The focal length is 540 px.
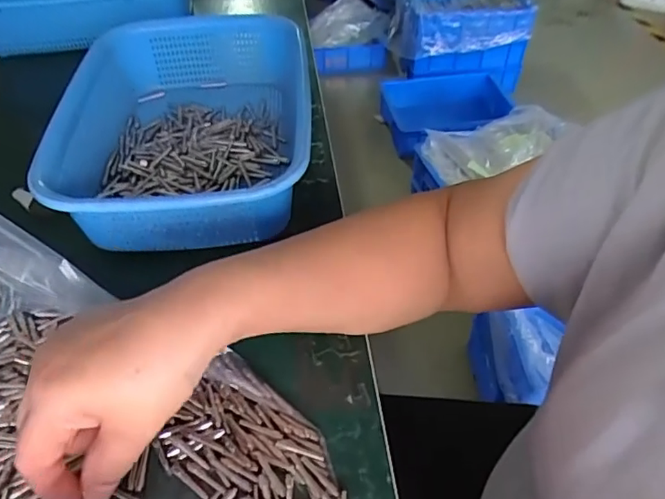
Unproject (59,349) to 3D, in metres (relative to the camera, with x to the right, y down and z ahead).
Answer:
(-0.135, 0.049, 0.271)

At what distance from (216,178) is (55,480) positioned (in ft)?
0.897

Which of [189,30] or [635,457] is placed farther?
[189,30]

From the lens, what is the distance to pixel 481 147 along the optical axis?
1.422m

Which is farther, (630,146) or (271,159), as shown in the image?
(271,159)

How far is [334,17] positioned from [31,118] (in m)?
1.768

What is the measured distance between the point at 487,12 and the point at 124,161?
1508 mm

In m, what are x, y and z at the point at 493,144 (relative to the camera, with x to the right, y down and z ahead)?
(0.426, -0.280, 1.426)

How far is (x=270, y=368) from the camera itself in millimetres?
363

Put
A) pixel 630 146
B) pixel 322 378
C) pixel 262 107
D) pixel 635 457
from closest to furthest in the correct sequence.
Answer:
1. pixel 635 457
2. pixel 630 146
3. pixel 322 378
4. pixel 262 107

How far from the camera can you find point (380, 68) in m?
2.309

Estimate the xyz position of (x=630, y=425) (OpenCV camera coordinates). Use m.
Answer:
(0.124, 0.073, 0.223)

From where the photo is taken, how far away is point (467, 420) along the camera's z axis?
1.917ft

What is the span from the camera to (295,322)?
1.086 feet

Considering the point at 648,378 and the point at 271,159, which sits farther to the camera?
the point at 271,159

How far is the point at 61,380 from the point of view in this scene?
0.258m

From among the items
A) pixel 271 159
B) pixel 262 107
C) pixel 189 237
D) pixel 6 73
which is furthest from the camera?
pixel 6 73

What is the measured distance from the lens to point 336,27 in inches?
89.24

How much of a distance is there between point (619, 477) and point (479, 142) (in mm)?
1295

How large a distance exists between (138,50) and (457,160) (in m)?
0.971

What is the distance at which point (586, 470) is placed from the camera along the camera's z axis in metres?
0.242

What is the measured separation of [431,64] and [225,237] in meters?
1.655

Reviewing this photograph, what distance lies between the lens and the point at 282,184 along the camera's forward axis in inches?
14.90
